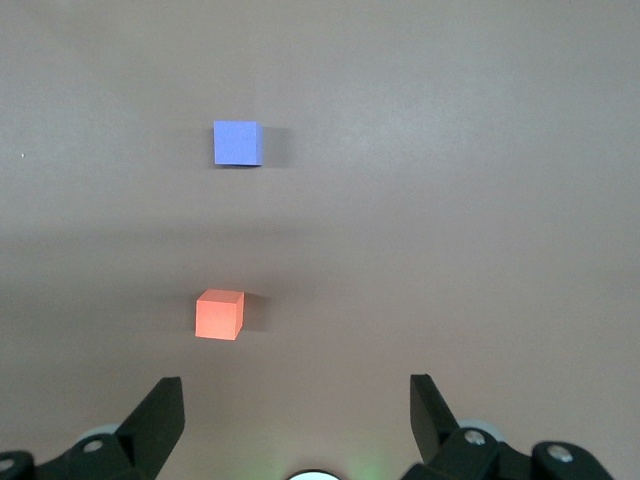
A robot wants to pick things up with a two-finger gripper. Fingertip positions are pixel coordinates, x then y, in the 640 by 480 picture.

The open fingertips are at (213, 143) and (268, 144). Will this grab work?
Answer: Yes

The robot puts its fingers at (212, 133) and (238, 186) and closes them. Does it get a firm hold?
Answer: No

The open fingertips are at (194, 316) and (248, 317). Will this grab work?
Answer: Yes

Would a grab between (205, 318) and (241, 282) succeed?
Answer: No

